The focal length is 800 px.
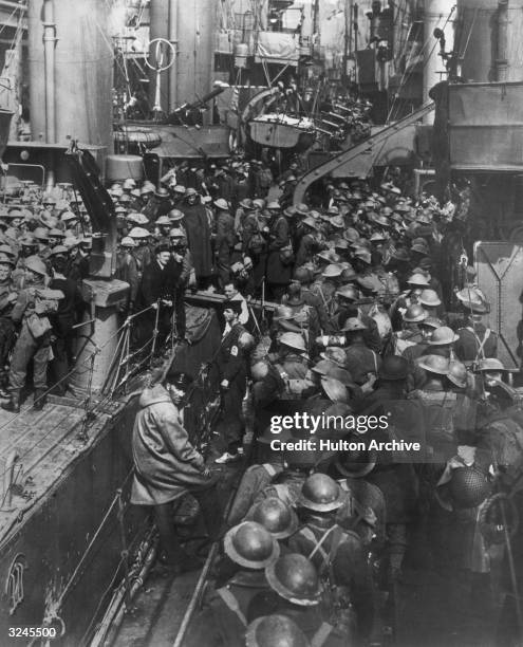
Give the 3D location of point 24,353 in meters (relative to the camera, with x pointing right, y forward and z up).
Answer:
(-2.68, 9.05, -0.34)

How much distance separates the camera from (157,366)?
1082 cm

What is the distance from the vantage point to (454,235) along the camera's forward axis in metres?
15.8

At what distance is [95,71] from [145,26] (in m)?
24.8

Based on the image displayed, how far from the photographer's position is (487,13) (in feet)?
53.9

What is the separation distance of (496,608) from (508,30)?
41.9ft

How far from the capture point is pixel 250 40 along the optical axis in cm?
4584

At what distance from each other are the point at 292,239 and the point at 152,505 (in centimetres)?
937

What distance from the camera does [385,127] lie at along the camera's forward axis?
28328mm

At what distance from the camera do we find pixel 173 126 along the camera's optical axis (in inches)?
1026

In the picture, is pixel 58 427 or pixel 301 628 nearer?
pixel 301 628

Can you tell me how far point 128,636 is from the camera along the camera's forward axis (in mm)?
7215

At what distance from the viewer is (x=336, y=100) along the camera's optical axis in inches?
1492

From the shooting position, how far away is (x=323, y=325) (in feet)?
37.2

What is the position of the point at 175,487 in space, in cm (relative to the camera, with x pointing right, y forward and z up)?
(-83, 778, -160)

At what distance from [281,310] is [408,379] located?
3.23 m

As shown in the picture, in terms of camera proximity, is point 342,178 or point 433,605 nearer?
point 433,605

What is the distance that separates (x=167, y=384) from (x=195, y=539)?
6.03 ft

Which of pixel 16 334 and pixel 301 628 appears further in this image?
pixel 16 334

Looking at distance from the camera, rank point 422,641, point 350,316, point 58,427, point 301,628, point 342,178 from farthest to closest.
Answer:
point 342,178 > point 350,316 > point 58,427 > point 422,641 > point 301,628

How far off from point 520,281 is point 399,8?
36321 millimetres

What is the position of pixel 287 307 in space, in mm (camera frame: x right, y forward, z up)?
(372, 11281, 231)

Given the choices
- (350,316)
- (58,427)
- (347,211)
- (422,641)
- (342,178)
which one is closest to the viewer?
(422,641)
